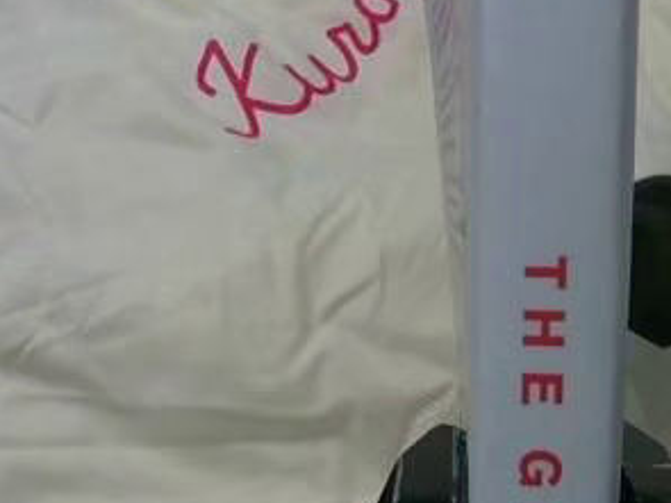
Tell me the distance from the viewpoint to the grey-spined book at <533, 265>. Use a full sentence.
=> In this image, the depth of the grey-spined book at <533, 265> is roughly 7.0 cm.
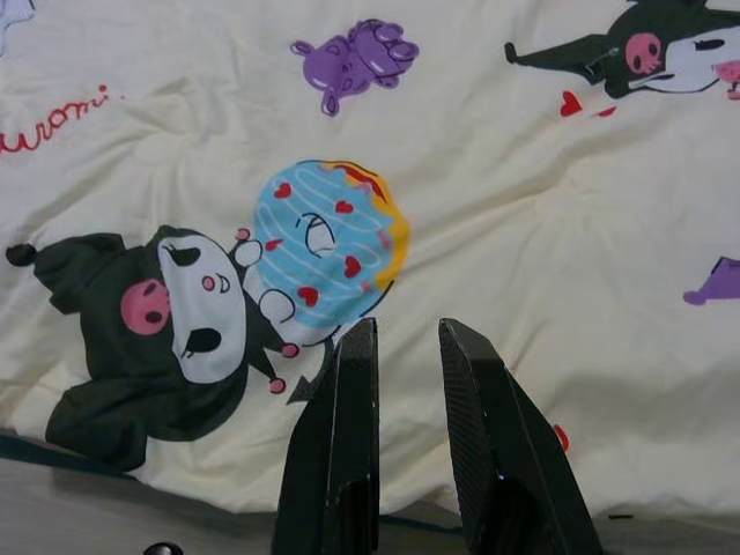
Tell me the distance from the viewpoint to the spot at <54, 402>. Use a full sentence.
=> In this image, the depth of the spot at <54, 402> is roughly 32.5 cm.
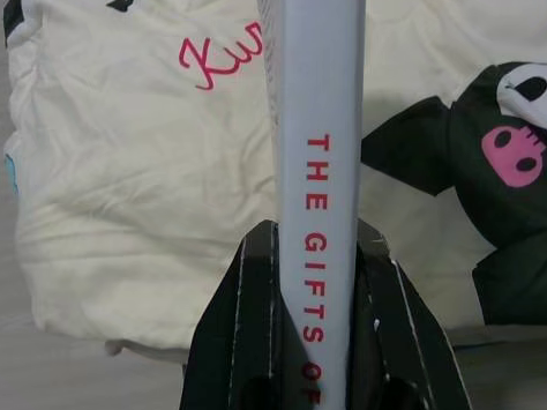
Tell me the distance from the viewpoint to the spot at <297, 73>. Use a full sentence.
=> In this image, the depth of the spot at <297, 73> is roughly 7.0 cm.
